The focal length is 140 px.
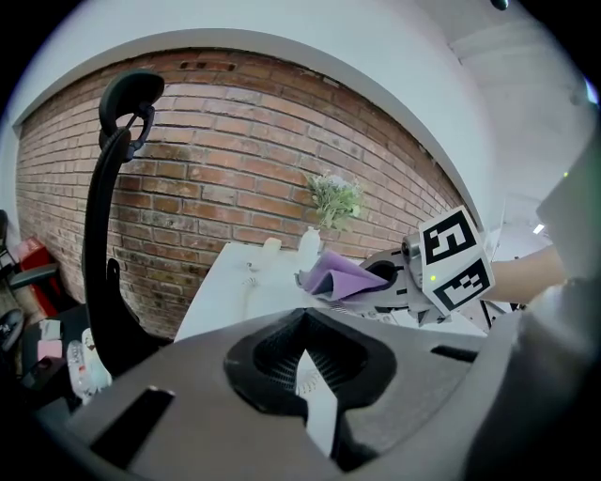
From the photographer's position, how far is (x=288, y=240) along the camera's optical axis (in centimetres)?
53.9

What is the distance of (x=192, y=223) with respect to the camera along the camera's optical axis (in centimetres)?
41.8

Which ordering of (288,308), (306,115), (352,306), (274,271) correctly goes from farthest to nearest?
(306,115), (274,271), (288,308), (352,306)

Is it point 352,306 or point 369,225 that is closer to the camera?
point 352,306

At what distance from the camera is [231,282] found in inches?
11.13

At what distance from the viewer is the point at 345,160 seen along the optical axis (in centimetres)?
49.8

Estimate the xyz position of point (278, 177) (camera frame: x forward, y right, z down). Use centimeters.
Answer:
(45.6, -7.9, -21.3)

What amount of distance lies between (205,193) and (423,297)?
0.573 meters

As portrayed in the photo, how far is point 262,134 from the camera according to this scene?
0.396 metres

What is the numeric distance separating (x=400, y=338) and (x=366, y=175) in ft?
2.073

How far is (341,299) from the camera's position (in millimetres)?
198

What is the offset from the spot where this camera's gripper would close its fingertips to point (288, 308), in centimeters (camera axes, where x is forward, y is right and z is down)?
(14.8, -3.3, 8.1)

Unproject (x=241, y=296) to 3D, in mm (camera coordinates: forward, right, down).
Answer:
(242, -112, 106)

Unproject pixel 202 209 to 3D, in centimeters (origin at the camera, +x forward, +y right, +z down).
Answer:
(41.7, -33.5, -10.0)

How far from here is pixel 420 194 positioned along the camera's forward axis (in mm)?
676

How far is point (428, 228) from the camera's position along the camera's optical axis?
0.433 ft

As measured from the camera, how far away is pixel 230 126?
357 mm

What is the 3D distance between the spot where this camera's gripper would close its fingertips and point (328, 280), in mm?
85

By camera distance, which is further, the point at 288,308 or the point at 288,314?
the point at 288,308

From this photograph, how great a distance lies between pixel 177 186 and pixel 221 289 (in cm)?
39.2

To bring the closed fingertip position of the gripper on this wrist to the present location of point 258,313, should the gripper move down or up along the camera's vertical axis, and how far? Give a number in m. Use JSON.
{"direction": "down", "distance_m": 0.076}

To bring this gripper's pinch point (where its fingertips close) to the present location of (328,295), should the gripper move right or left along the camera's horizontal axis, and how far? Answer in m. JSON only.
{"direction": "right", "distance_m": 0.031}

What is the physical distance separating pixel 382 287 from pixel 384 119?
73.9 cm

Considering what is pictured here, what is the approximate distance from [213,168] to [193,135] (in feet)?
0.451

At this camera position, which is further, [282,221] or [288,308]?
[282,221]

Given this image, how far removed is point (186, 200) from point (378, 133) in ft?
2.656

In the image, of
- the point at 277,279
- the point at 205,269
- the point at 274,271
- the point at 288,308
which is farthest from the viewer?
the point at 205,269
